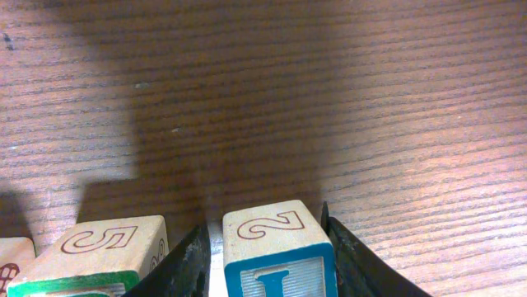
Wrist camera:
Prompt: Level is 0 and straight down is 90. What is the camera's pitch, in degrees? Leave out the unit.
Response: 76

